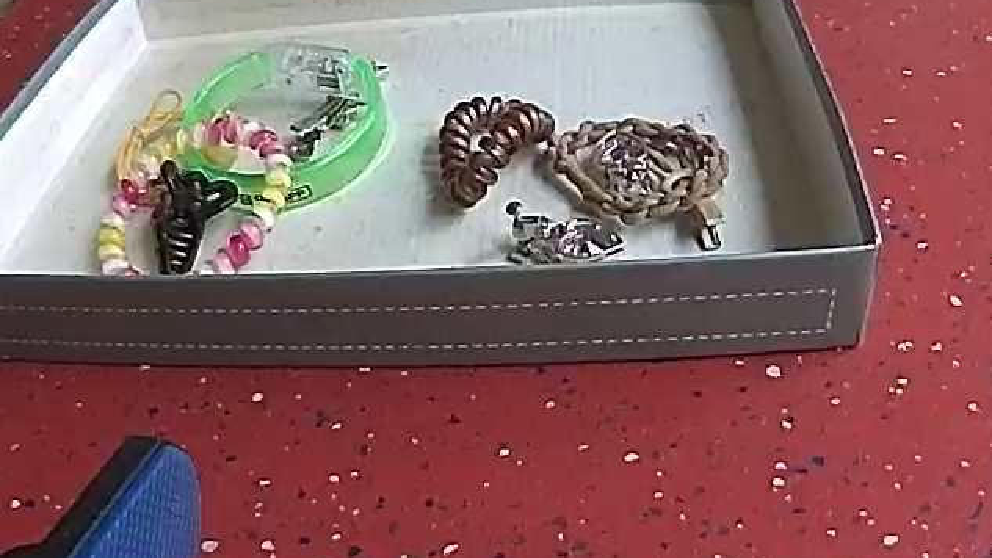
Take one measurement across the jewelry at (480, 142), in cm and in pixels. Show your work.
Actual span ≈ 3.9 cm
Endpoints: (441, 179), (524, 102)
Span in the image = √((524 - 441)² + (179 - 102)²) = 113 px
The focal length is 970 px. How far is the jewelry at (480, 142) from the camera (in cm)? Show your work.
Distance from the camera = focal length × actual span / span in the image = 970 × 3.9 / 113 = 33.5 cm
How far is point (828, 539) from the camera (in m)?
0.205
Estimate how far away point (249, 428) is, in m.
0.238
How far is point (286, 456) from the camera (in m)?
0.231
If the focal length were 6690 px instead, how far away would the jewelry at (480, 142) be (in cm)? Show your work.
Distance from the camera = focal length × actual span / span in the image = 6690 × 3.9 / 113 = 230.9 cm
